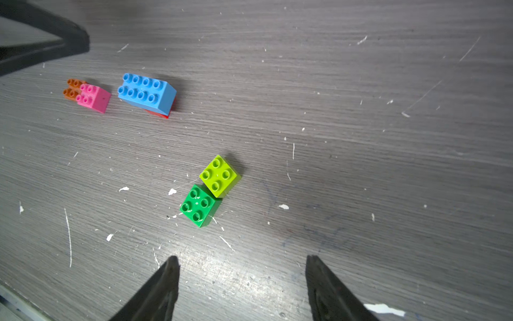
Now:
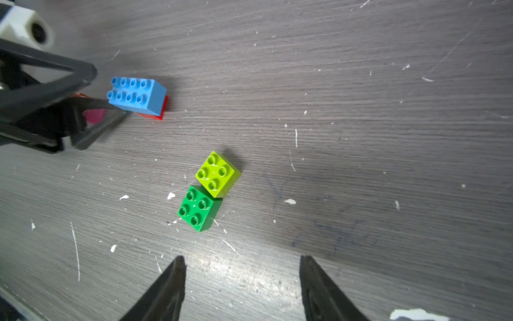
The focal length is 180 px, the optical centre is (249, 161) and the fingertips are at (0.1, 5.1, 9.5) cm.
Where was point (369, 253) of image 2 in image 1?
[347, 256]
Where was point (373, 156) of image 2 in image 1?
[357, 174]
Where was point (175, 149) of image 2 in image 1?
[179, 148]
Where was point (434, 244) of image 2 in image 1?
[398, 251]
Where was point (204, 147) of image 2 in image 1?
[208, 150]
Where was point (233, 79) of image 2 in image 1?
[240, 89]
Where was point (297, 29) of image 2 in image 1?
[302, 53]
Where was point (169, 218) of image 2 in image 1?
[169, 212]
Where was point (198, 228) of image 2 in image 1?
[199, 224]
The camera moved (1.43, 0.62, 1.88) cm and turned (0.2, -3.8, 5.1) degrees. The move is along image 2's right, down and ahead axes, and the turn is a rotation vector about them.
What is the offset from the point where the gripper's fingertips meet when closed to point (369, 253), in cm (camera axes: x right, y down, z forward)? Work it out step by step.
Same point in image 1: (347, 256)
Lens distortion: small
Without the rotation = (347, 256) rotated by (-0.2, 3.8, -5.1) degrees = (372, 251)
Disparity in x = 372 - 369 = 3 px, too small to triangulate
Depth ≈ 14.0 cm
Right of the camera ≈ 9.4 cm
Down from the camera ≈ 6.7 cm
Offset = (right, down, depth) - fingertips = (9.4, 6.7, 14.0) - (0.1, 5.1, 9.5) = (9.3, 1.6, 4.5) cm
Between the fingers? no
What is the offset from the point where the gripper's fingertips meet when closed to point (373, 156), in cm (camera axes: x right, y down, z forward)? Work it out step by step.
Same point in image 1: (357, 174)
Lens distortion: small
Without the rotation = (357, 174) rotated by (-0.2, 3.8, -5.1) degrees = (375, 165)
Disparity in y = 165 - 156 = 9 px, too small to triangulate
Depth ≈ 14.8 cm
Right of the camera = (x - centre x) × depth / focal length = (373 - 249) × 14.8 / 180 = 10.2 cm
Down from the camera = (y - centre y) × depth / focal length = (156 - 161) × 14.8 / 180 = -0.4 cm
Offset = (right, down, depth) - fingertips = (10.2, -0.4, 14.8) - (0.1, 5.1, 9.5) = (10.1, -5.5, 5.3) cm
Between the fingers? no
